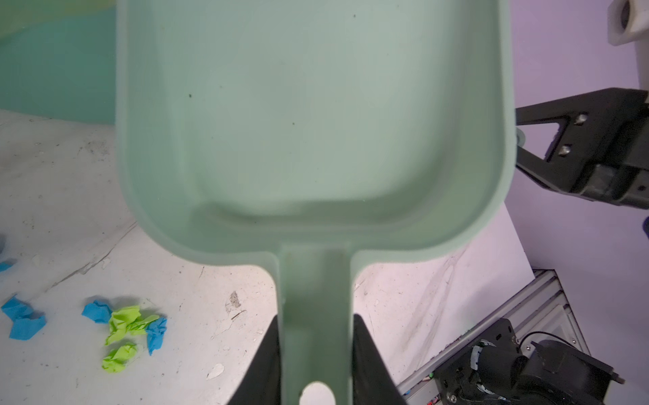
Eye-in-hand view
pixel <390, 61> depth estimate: 10 centimetres
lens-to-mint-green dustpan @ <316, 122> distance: 10 centimetres
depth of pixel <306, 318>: 8 centimetres
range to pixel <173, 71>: 10 centimetres
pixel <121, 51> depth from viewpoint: 8 centimetres
